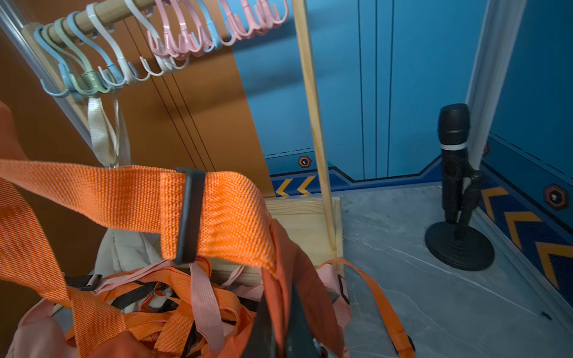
what length is the microphone located at 454,113
Give it in inches. 9.1 inches
Of the two, the microphone located at 454,113 and the black slider buckle located at 192,206, which one is farther back? the microphone
